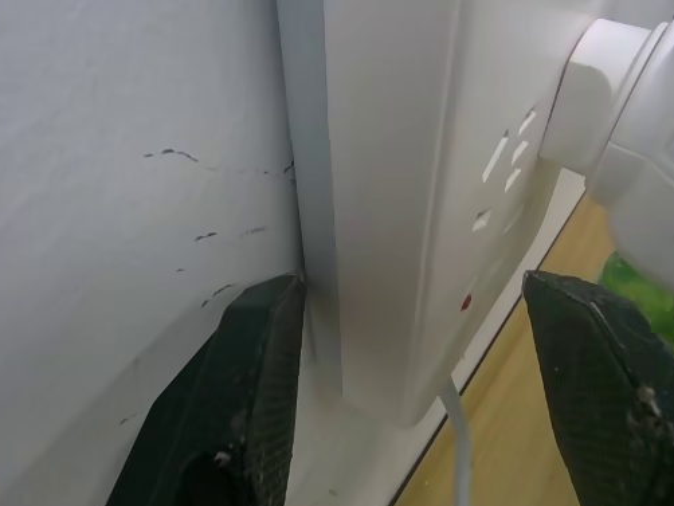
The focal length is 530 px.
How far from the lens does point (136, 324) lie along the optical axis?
82 mm

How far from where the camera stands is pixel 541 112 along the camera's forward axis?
3.73 inches

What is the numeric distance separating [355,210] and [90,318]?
0.132ft

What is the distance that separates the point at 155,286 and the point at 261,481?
34 millimetres

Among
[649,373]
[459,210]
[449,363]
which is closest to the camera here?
[649,373]

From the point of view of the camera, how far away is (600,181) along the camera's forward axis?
0.336 ft

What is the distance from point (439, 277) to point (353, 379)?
4.1 centimetres

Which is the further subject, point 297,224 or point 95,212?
point 297,224

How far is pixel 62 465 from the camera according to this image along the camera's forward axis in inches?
3.19

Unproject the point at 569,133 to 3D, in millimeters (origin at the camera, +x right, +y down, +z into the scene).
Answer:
(46, -24, 102)

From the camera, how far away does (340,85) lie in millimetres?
68

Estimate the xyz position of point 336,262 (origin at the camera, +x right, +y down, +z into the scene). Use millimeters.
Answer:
(0, 2, 91)

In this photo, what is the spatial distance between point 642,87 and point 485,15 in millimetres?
42

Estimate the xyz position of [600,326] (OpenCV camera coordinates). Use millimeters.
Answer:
(36, 10, 69)

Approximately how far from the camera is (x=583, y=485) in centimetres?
7.5

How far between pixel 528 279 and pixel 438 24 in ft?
0.137

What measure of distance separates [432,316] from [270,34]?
2.20 inches

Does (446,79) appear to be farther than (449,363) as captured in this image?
No

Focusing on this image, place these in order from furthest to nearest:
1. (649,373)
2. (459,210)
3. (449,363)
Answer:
(449,363) → (459,210) → (649,373)

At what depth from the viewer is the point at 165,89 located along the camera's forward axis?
7.1cm

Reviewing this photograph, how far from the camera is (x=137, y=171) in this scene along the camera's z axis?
72 mm

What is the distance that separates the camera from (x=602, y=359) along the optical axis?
0.222ft
